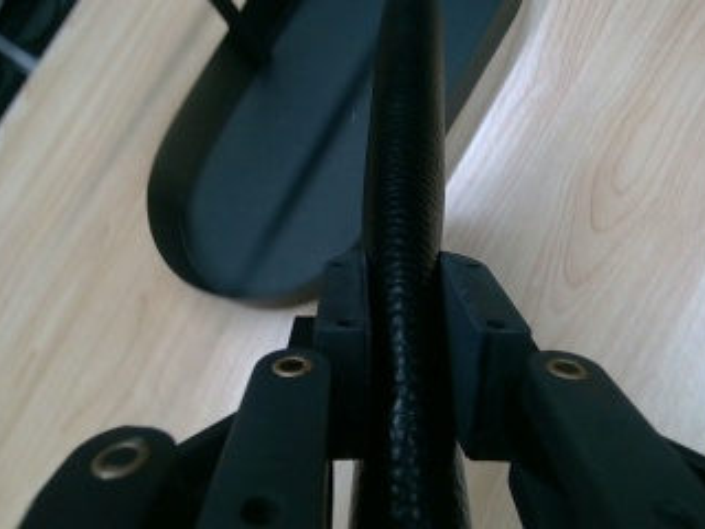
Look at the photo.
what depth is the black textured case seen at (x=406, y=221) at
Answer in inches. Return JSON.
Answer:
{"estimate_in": 4.5}
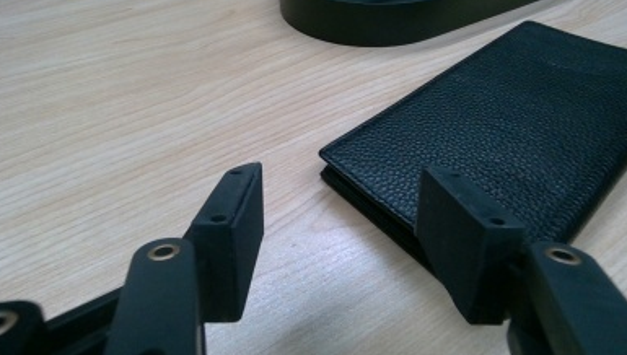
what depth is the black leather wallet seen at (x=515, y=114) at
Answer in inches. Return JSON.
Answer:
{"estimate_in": 6.8}
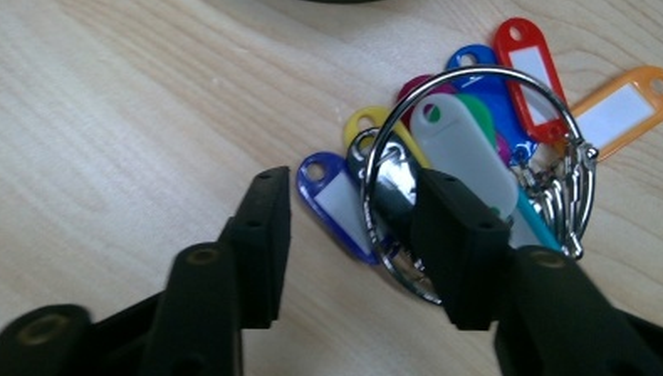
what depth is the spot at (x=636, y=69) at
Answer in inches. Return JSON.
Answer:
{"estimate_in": 5.4}
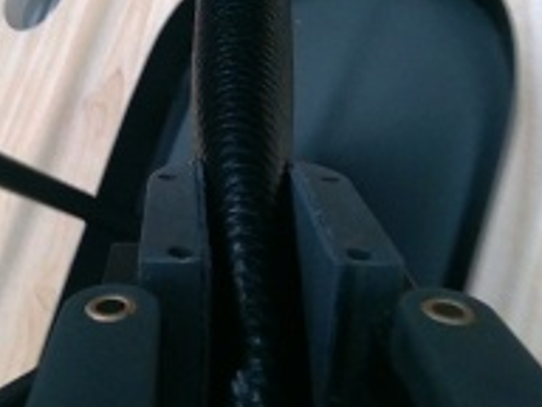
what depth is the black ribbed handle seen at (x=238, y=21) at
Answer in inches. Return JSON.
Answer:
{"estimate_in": 5.3}
